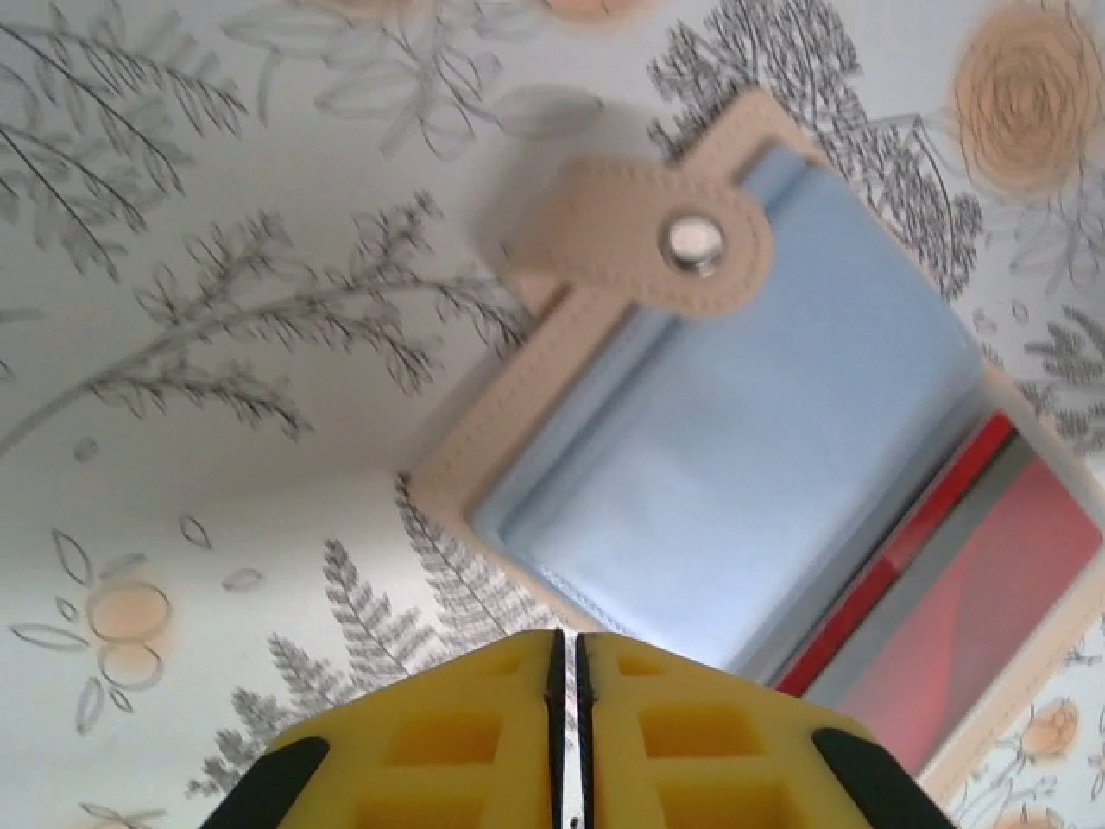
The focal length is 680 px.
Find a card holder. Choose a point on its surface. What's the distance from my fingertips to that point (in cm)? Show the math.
Where the fingertips would meet: at (571, 661), depth ≈ 9.4 cm
Card holder: at (696, 449), depth ≈ 13.2 cm
Forward = object depth − fingertip depth = 13.2 − 9.4 = 3.8 cm
Right of the fingertips ≈ 2.5 cm
Down from the fingertips ≈ -2.8 cm
Distance = √(forward² + right² + down²) = √(3.8² + 2.5² + (-2.8)²) = 5.3 cm
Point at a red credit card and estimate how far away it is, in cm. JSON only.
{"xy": [995, 543], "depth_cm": 15.6}
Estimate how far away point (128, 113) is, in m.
0.11
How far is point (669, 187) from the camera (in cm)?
10.8
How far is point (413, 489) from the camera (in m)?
0.13
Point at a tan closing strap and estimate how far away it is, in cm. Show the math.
Pixel: (593, 237)
Opposite edges: (631, 301), (659, 166)
Apparent span = √((659 − 631)² + (301 − 166)²) = 138 px
Real span ≈ 2.3 cm
Depth = focal length × real span ÷ apparent span = 680 × 2.3 ÷ 138 = 11.3 cm
